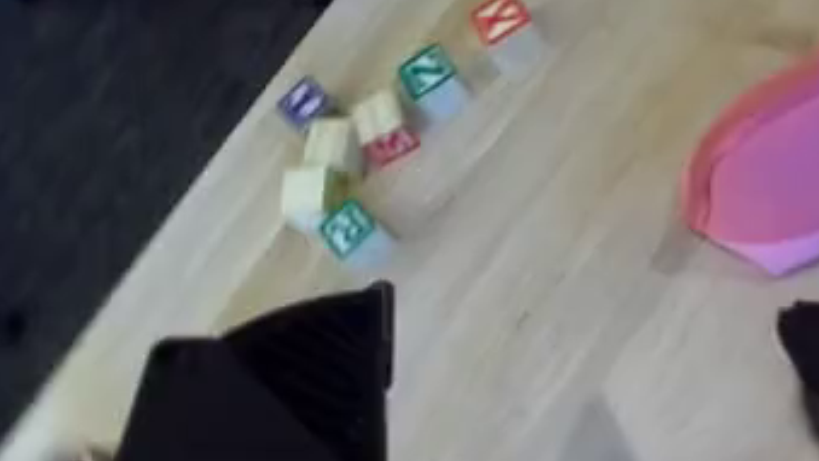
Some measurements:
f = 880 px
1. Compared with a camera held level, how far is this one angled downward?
58 degrees
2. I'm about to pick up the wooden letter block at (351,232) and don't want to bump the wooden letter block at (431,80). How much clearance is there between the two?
0.070 m
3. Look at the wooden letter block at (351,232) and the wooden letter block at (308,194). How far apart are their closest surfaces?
0.010 m
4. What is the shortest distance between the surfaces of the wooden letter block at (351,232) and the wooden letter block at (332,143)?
0.029 m
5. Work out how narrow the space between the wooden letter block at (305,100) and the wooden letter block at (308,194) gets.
0.029 m
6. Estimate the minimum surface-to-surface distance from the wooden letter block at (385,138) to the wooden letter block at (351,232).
0.037 m
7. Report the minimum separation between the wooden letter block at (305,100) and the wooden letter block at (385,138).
0.026 m
